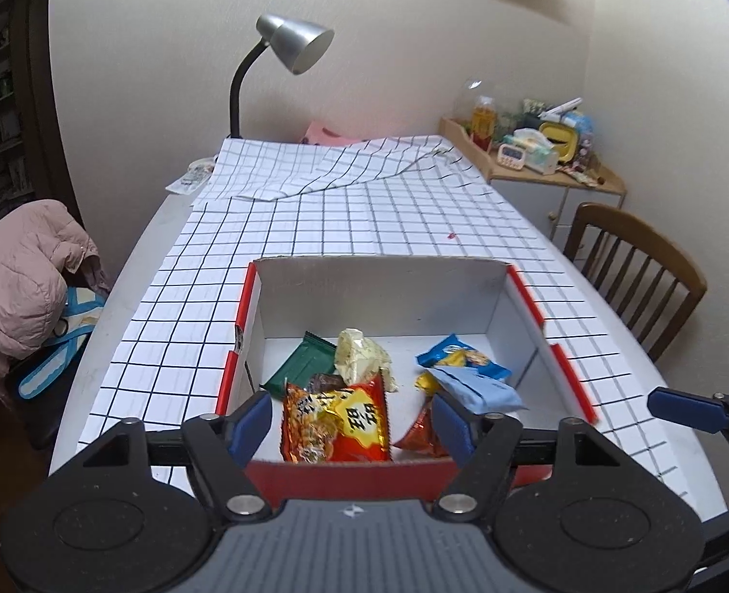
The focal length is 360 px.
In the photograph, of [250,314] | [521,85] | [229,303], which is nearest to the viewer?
[250,314]

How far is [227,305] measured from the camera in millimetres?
449

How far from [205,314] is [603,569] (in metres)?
0.47

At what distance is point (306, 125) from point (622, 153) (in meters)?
1.08

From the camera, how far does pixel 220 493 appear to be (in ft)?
0.20

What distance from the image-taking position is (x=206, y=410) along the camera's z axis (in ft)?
1.07

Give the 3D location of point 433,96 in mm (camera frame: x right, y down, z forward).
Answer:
(220, -632, 1005)

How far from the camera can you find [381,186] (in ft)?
2.57

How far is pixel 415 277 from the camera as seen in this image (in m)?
0.38

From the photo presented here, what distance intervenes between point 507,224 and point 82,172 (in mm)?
1263

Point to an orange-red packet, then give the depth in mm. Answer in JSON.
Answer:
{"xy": [335, 422], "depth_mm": 264}

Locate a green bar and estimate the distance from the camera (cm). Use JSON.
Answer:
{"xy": [301, 369], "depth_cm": 36.0}

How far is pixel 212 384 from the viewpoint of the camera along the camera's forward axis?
1.156 ft

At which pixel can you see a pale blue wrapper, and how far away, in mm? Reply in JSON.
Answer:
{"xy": [479, 389], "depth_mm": 271}

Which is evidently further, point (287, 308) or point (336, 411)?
point (287, 308)

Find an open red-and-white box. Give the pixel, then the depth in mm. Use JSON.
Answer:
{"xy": [380, 289], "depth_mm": 383}

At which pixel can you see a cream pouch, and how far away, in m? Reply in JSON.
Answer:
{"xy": [362, 359], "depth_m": 0.336}

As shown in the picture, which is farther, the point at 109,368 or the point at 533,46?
the point at 533,46

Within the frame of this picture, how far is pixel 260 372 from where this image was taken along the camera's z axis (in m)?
0.36

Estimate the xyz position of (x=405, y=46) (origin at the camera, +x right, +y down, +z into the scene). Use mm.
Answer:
(129, -751, 894)

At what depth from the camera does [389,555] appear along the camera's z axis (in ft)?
0.15

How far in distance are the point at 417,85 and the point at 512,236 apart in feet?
2.10

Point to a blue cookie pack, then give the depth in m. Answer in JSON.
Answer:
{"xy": [463, 359], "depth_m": 0.345}
